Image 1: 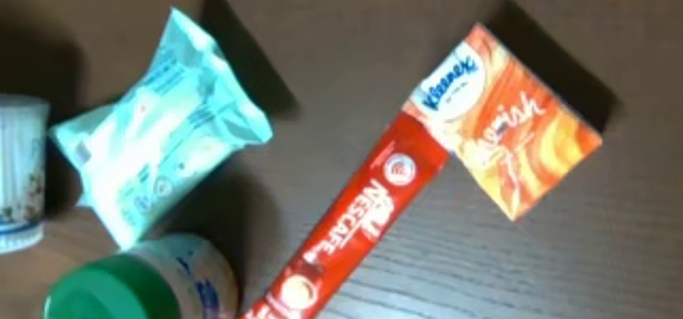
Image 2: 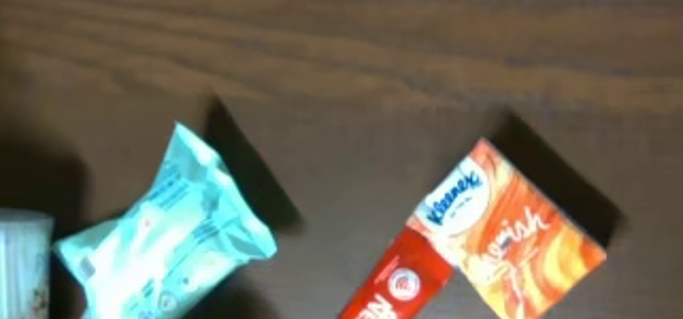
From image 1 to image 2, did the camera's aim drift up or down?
up

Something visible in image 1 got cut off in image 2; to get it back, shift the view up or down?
down

